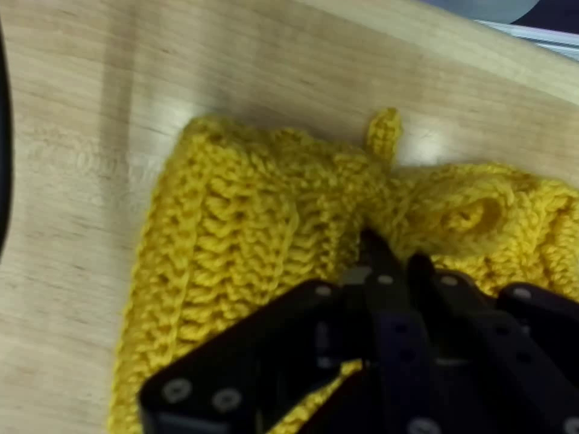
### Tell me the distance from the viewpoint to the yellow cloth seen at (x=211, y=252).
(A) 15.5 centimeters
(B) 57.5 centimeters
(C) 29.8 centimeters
(A) 15.5 centimeters

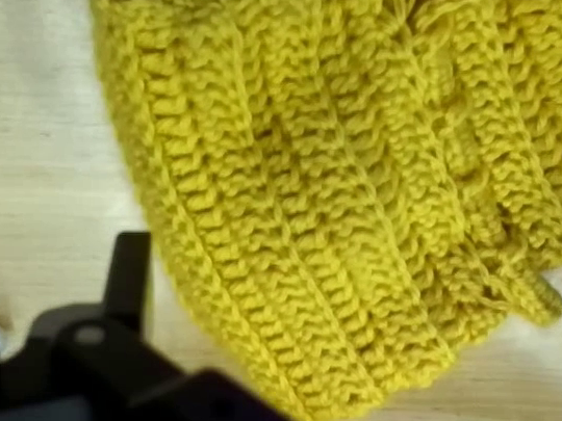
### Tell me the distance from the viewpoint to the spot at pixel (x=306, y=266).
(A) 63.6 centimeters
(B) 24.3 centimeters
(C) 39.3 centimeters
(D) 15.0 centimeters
(B) 24.3 centimeters

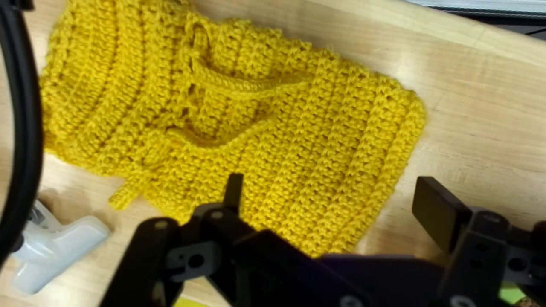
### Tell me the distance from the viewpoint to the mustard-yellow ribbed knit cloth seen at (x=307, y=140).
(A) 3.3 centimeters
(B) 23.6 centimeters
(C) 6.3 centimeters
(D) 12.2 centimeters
(B) 23.6 centimeters

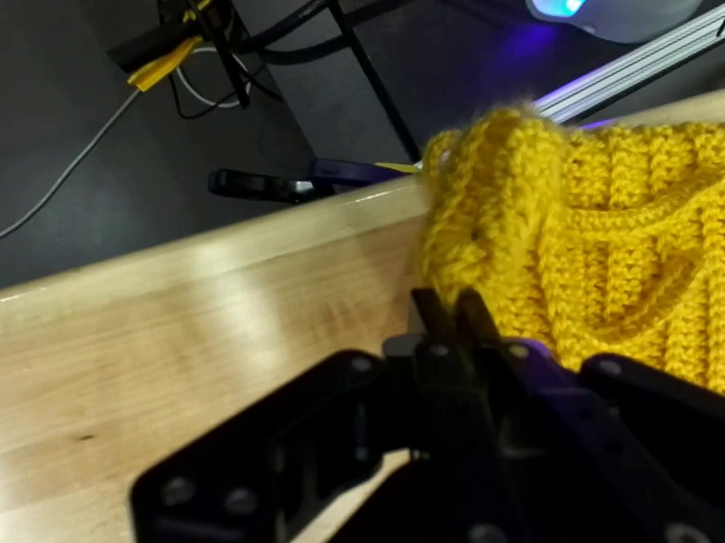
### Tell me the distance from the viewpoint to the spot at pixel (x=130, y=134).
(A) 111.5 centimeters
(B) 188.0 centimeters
(A) 111.5 centimeters

